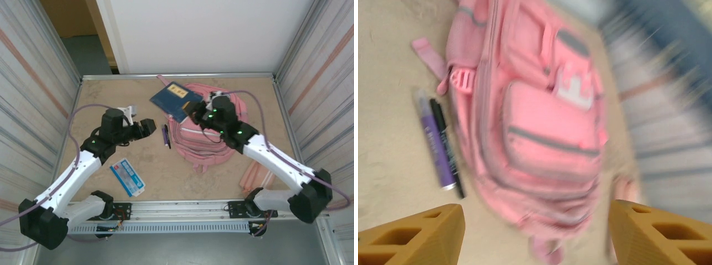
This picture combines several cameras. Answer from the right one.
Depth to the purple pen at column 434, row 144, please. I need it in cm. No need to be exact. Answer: 28
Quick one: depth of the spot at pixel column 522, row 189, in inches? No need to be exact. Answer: 12
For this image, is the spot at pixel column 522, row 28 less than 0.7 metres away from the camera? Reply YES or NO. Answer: YES
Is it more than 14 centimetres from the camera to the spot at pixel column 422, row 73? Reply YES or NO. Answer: YES
